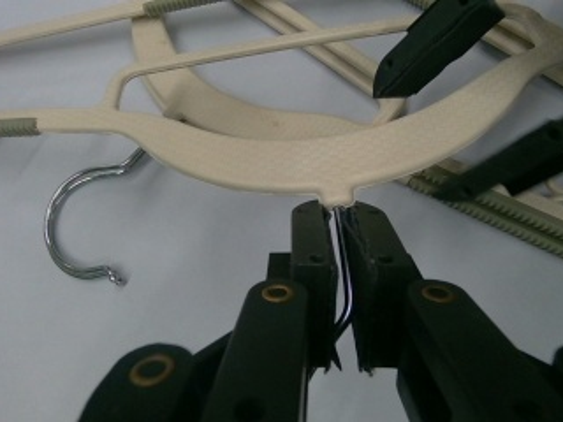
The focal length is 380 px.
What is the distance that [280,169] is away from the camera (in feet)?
0.291

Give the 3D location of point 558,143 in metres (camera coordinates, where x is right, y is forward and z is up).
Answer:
(0.065, 0.087, 0.016)

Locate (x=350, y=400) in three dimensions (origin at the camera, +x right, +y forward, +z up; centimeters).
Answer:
(2.6, 14.0, -7.0)

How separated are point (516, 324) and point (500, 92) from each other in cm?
9.0

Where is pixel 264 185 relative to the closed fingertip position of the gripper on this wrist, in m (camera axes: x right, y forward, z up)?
(-0.018, -0.025, 0.013)

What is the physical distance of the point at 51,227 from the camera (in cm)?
17.6

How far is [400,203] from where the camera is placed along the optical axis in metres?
0.154

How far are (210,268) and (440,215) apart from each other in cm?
9.6

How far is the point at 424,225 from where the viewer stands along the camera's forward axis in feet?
0.493

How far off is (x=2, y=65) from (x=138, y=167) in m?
0.100

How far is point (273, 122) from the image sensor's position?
163 mm

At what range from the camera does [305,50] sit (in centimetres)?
17.7

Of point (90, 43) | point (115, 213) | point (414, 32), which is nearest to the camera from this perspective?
point (414, 32)

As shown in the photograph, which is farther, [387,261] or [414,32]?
[414,32]

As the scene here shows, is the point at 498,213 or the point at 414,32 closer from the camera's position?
the point at 414,32

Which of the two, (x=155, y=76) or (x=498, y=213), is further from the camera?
(x=155, y=76)

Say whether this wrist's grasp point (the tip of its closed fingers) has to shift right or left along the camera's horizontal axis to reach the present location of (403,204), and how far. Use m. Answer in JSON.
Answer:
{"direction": "right", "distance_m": 0.036}

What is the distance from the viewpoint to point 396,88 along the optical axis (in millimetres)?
126

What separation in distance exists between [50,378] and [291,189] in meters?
0.142

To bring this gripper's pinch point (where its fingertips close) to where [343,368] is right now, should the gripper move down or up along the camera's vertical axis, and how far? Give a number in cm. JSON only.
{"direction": "down", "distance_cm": 5.2}

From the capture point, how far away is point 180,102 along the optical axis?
0.171 m

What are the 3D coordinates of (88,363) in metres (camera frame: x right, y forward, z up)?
(-0.079, 0.159, -0.063)

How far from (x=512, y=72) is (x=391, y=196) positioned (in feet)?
0.222

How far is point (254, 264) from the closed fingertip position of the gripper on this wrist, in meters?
0.053

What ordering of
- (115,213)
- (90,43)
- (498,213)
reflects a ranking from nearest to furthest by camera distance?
(498,213)
(115,213)
(90,43)

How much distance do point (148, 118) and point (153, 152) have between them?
1.1 cm

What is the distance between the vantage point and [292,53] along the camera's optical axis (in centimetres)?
17.8
